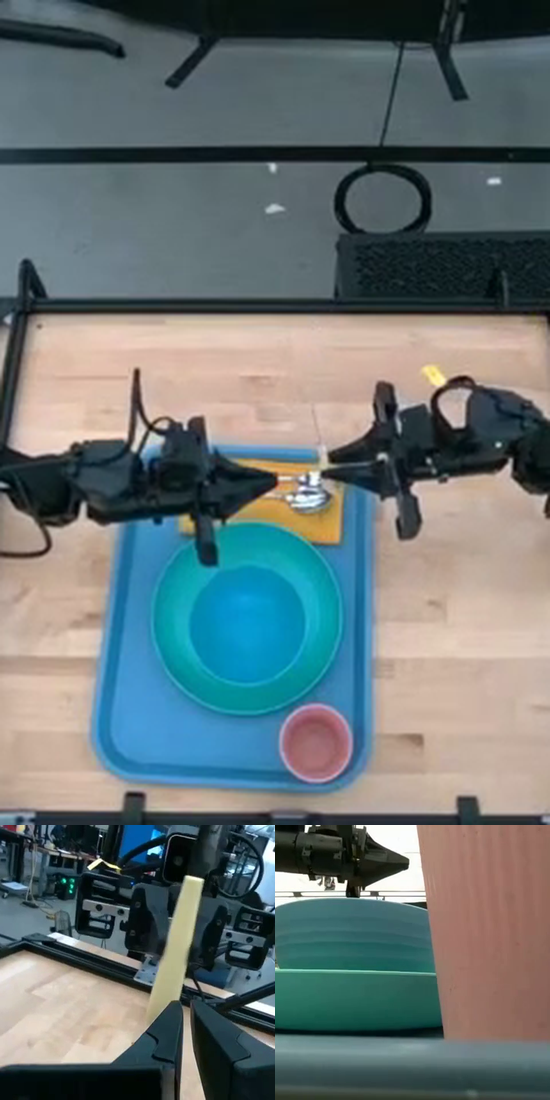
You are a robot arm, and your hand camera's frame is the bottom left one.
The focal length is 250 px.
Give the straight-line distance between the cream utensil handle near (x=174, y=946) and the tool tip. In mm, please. roughly 56 mm
